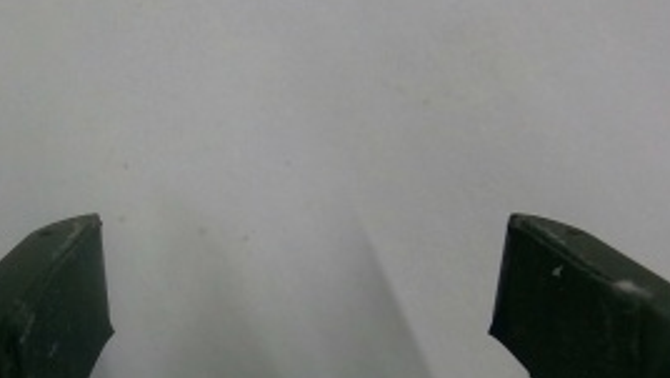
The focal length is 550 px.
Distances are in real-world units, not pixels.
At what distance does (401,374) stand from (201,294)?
0.165ft

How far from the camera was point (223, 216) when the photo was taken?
0.130m

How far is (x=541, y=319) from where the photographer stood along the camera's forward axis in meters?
0.090

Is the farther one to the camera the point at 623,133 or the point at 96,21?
the point at 623,133

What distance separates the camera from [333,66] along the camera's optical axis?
0.504 ft

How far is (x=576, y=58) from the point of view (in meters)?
0.175

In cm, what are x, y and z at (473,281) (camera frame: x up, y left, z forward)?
(-2.3, -3.4, 14.0)

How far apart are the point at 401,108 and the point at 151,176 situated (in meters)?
0.070

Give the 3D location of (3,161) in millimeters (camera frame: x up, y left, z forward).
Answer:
(7, 79, 122)

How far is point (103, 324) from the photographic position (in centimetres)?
10.1

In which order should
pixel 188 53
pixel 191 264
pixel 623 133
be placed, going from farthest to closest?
1. pixel 623 133
2. pixel 188 53
3. pixel 191 264

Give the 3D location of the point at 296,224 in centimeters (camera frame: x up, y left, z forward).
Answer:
(-0.9, 1.0, 13.4)

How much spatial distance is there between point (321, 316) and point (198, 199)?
0.041m

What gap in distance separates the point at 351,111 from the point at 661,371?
0.097m

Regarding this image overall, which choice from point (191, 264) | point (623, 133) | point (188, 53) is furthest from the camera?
point (623, 133)

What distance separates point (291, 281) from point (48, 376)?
6.7cm

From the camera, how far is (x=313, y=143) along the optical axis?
14.3 centimetres

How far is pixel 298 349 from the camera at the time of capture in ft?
0.404

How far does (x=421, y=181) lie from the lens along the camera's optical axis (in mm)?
147

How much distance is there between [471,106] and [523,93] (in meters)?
0.018

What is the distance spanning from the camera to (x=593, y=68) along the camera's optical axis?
0.175 meters

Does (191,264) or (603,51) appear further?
(603,51)

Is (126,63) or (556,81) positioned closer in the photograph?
(126,63)
